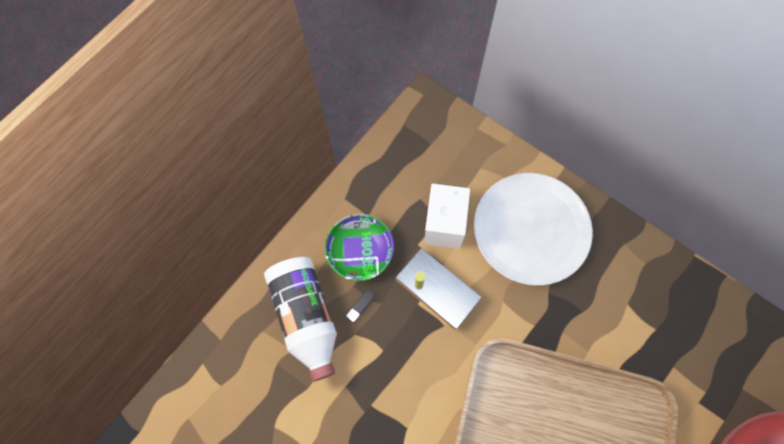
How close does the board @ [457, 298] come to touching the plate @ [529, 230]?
4cm
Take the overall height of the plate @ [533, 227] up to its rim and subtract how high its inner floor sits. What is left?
1cm
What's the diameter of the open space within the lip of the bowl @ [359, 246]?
9cm
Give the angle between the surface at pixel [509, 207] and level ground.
0 deg
